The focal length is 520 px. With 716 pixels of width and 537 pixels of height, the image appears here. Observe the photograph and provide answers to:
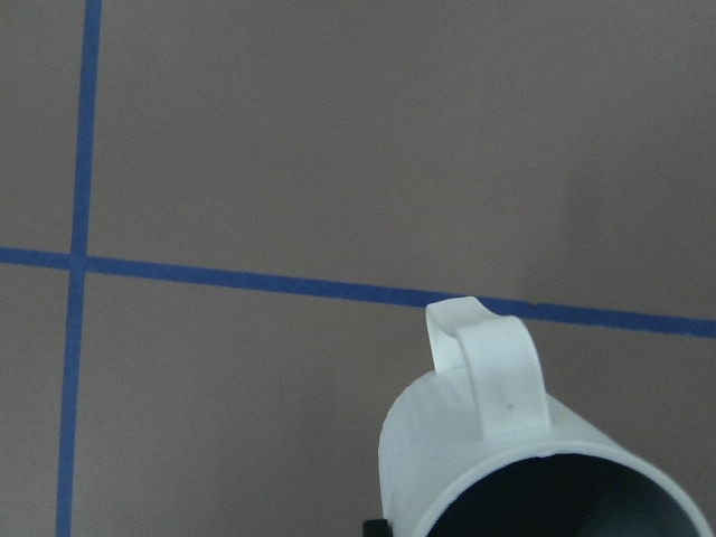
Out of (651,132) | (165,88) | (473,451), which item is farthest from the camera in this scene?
(165,88)

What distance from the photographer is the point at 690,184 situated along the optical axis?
0.279 meters

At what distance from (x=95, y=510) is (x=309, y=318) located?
0.596ft

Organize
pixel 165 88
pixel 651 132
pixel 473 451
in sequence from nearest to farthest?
pixel 473 451 → pixel 651 132 → pixel 165 88

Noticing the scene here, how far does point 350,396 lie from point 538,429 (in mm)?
191

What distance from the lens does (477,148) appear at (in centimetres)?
28.8

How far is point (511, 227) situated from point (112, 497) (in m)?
0.289

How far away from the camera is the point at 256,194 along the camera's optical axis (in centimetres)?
30.1

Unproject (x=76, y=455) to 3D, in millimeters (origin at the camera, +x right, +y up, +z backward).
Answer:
(-174, -114, -320)

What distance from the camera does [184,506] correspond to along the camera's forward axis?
31.6cm

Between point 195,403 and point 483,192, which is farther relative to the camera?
point 195,403

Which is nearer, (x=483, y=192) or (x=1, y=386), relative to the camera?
(x=483, y=192)

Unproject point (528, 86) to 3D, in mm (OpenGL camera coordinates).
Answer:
(93, 101, -284)

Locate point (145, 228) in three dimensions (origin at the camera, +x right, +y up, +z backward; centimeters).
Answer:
(-12.6, 2.5, -30.8)

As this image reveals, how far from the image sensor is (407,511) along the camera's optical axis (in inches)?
4.58

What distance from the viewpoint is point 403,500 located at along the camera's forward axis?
12.3 centimetres

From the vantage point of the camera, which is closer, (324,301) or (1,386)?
(324,301)

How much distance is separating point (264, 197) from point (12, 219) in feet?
0.514

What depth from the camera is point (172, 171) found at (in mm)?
305

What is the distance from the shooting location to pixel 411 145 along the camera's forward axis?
292mm

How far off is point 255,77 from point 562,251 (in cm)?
19.8

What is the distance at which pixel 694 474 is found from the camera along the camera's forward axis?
287 millimetres

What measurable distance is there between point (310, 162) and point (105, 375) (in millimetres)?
178
